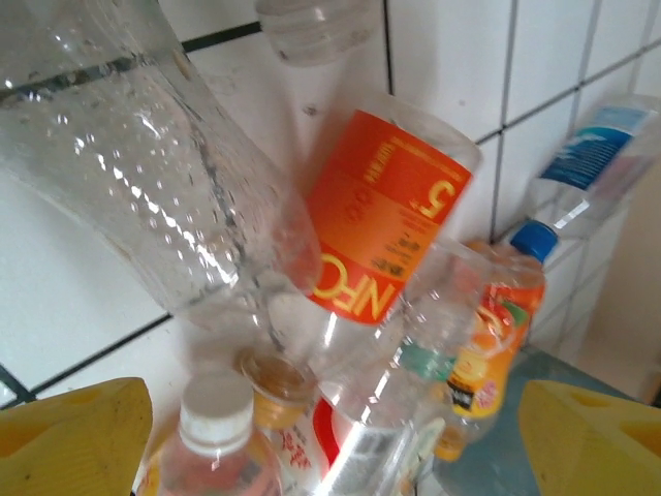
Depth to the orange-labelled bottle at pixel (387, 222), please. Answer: 0.156 metres
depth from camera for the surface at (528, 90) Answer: 0.278 metres
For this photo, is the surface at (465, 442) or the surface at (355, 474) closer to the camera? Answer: The surface at (355, 474)
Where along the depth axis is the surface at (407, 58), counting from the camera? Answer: 0.202 metres
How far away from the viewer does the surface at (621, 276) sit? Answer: 0.615 metres
